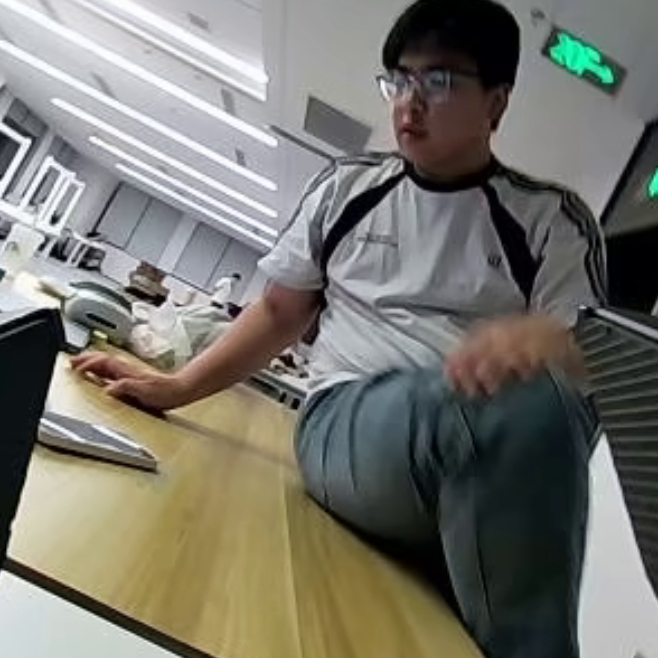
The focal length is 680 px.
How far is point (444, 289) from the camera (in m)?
1.052
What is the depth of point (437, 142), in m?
1.054
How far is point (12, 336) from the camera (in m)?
0.086
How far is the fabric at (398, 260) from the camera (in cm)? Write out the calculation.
True span ≈ 51.9 cm
Edge pixels: (285, 285), (593, 219)
Span in pixels = √((593 - 285)² + (285 - 219)²) = 315 px
Depth = focal length × true span / span in pixels = 680 × 51.9 / 315 = 112.0 cm
